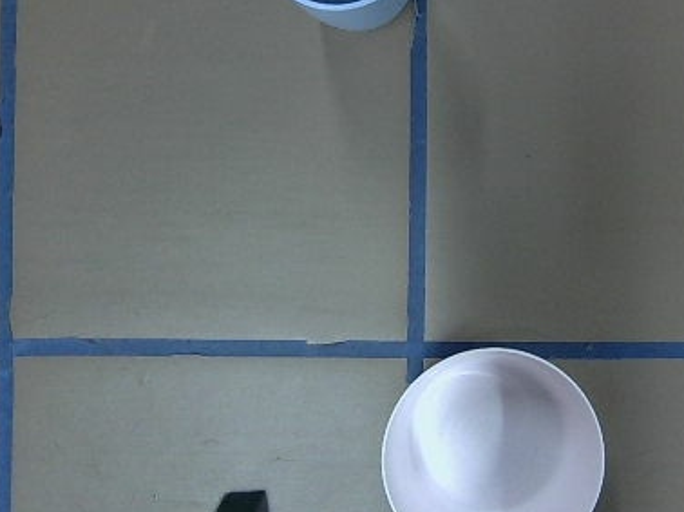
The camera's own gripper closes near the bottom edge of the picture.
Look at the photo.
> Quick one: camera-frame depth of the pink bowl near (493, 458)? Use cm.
49.2 centimeters
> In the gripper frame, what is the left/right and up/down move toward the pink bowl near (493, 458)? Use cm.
0.7 centimeters right / 12.9 centimeters down
